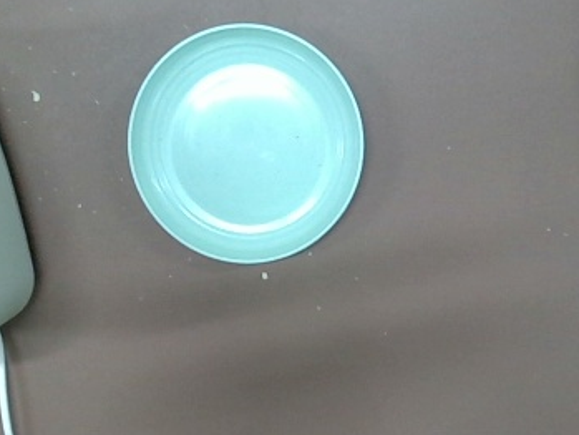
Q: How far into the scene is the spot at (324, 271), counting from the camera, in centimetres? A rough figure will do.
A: 59 cm.
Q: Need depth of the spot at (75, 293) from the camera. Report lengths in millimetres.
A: 592 mm.
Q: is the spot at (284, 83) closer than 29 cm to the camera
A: No.
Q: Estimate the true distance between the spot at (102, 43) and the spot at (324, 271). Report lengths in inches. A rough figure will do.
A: 11 in.
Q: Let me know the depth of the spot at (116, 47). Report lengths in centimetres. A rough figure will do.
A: 56 cm.
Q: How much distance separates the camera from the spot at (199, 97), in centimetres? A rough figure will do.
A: 56 cm.
